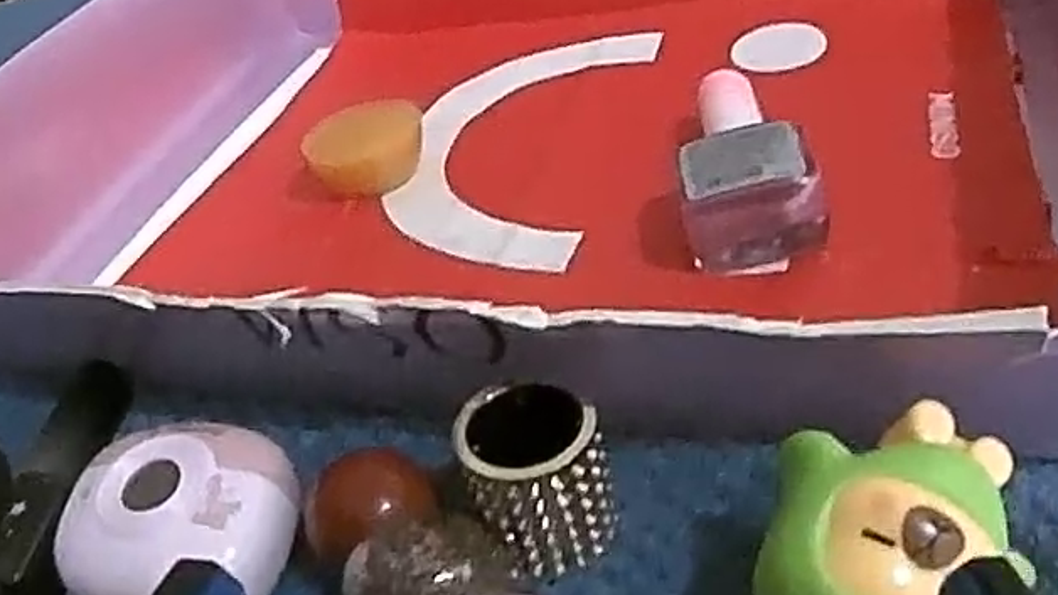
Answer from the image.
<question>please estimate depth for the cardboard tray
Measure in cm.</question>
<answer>Approx. 29.0 cm</answer>
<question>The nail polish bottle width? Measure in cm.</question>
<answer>Approx. 3.2 cm</answer>
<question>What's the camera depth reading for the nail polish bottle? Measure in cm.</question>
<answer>Approx. 23.8 cm</answer>
